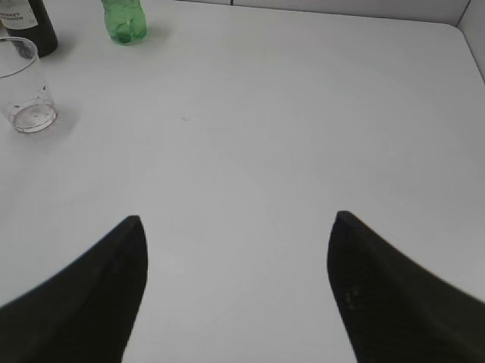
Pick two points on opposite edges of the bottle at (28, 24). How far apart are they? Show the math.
Actual size ~ 5.6 cm
Opposite edges: (8, 33), (48, 17)
Size in pixels = sqrt((48 - 8)**2 + (33 - 17)**2) = 43 px
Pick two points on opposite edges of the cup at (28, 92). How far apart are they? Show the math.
Actual size ~ 10.2 cm
Opposite edges: (28, 40), (28, 131)
Size in pixels = 131 - 40 = 91 px
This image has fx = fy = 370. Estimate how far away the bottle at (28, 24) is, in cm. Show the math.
Depth = focal length * actual size / size in pixels = 370 * 5.6 / 43 = 48.2 cm
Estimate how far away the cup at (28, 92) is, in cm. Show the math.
Depth = focal length * actual size / size in pixels = 370 * 10.2 / 91 = 41.5 cm
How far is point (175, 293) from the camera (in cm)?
32.4
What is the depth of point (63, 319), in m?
0.066
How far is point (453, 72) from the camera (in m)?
0.539
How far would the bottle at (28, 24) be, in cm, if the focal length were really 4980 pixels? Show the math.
Depth = focal length * actual size / size in pixels = 4980 * 5.6 / 43 = 648.6 cm
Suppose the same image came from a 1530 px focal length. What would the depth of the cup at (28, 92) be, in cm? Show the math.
Depth = focal length * actual size / size in pixels = 1530 * 10.2 / 91 = 171.5 cm
